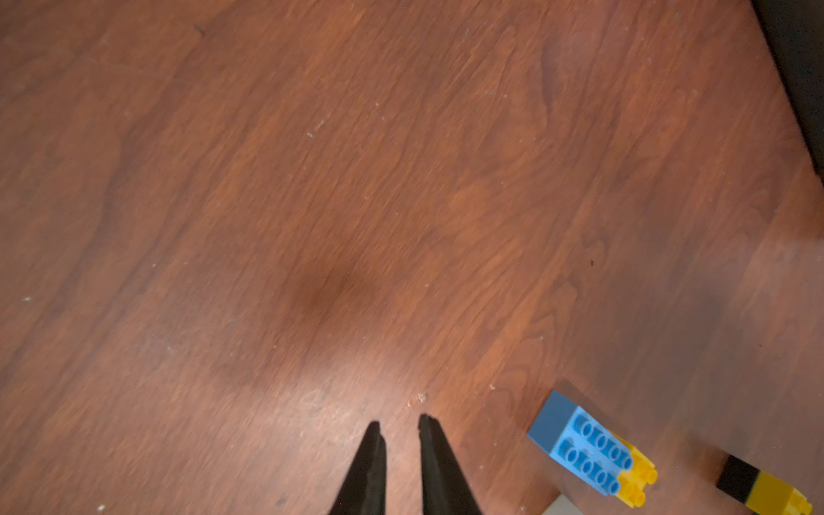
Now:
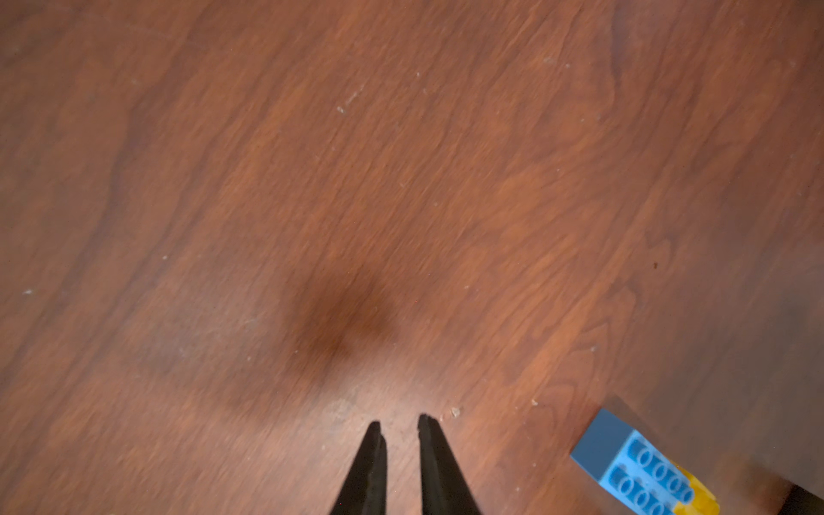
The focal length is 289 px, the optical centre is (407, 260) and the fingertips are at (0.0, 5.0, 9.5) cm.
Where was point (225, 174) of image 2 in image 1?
[208, 191]
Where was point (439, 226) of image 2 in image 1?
[400, 233]
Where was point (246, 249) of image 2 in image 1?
[228, 256]
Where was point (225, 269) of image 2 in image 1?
[209, 274]
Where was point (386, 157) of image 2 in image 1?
[351, 174]
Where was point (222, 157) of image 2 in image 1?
[206, 177]
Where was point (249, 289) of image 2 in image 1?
[230, 291]
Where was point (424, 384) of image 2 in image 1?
[392, 373]
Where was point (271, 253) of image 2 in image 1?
[250, 259]
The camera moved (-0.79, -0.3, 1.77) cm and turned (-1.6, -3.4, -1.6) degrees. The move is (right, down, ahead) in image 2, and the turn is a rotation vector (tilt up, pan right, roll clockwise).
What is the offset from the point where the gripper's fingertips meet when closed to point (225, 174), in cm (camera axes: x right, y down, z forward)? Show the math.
Match in image 1: (208, 191)
Lens distortion: small
Corrected for the turn = (208, 191) rotated by (1.6, 3.4, 1.6) degrees = (233, 180)
Shift in x = 233 - 225 = 8 px, too small to triangulate
Estimated depth ≈ 9.5 cm
Right of the camera = (x - centre x) × depth / focal length = (225 - 407) × 9.5 / 289 = -6.0 cm
Down from the camera = (y - centre y) × depth / focal length = (174 - 260) × 9.5 / 289 = -2.8 cm
From the fingertips = (right, down, depth) - fingertips = (-6.0, -2.8, 9.5) - (0.0, 5.0, 9.5) = (-6.0, -7.8, 0.0) cm
Would the fingertips close on that exact spot? no
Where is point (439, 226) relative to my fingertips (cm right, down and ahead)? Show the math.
Match in image 1: (400, 233)
Lens distortion: small
Corrected for the turn = (400, 233) rotated by (1.6, 3.4, 1.6) degrees = (418, 225)
Shift in x = 418 - 439 = -21 px
Pixels from centre = 418 - 407 = 11 px
Depth = (focal length × move right - pixels from centre × move ahead) / shift = (289 × (-0.79) - 11 × 1.77) / (-21) = (-228.31 - 19.47) / (-21) = -247.78 / (-21) = 11.8 cm
Right of the camera = (x - centre x) × depth / focal length = (439 - 407) × 11.8 / 289 = 1.3 cm
Down from the camera = (y - centre y) × depth / focal length = (226 - 260) × 11.8 / 289 = -1.4 cm
From the fingertips = (right, down, depth) - fingertips = (1.3, -1.4, 11.8) - (0.0, 5.0, 9.5) = (1.3, -6.4, 2.3) cm
Would the fingertips close on that exact spot? no
